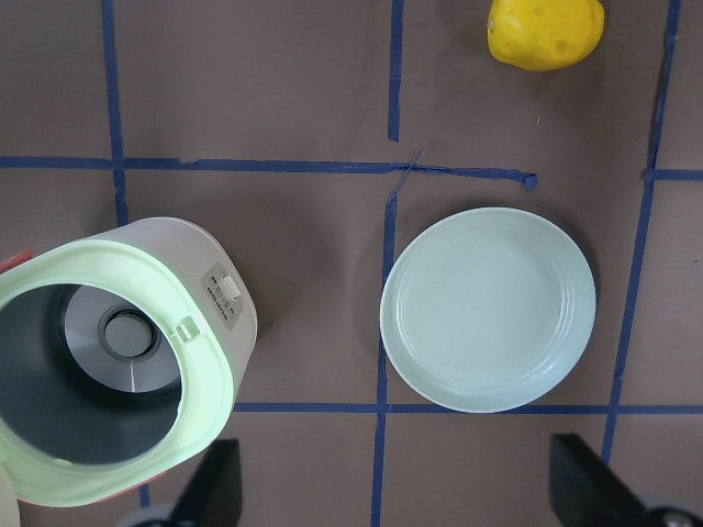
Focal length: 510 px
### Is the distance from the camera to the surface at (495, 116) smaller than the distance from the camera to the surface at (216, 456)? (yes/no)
No

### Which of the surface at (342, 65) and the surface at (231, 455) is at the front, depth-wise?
The surface at (231, 455)

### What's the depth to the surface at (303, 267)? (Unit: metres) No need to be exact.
0.48 metres

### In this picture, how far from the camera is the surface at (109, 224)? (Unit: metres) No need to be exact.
0.47 metres

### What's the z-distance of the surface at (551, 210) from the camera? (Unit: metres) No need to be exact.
0.47 metres

